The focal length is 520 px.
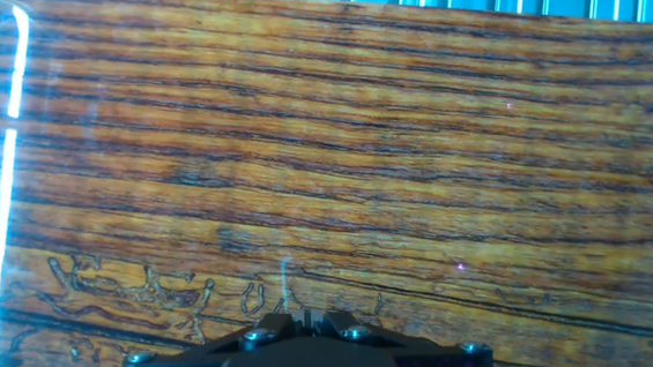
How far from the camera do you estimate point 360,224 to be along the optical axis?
0.422 metres

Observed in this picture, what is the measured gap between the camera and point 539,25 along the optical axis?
16.74 inches

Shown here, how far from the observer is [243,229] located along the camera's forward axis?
42.0 centimetres

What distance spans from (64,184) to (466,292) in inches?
13.16

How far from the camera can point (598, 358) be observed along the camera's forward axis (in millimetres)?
426

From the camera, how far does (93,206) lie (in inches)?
16.42

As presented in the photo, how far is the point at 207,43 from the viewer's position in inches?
16.52

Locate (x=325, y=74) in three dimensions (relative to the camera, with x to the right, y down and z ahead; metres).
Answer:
(-0.001, -0.089, 0.421)

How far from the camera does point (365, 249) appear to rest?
423 mm

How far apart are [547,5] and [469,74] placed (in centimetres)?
8.5

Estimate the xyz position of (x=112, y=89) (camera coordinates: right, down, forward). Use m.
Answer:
(-0.172, -0.076, 0.418)

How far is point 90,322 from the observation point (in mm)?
417

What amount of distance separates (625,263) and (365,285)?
20.9cm

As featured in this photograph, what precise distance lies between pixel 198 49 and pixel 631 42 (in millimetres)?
351

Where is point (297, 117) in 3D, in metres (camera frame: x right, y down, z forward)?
(-0.023, -0.054, 0.421)

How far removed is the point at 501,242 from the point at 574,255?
0.060 m

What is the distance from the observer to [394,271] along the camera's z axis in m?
0.423

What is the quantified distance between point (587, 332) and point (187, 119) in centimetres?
36.4
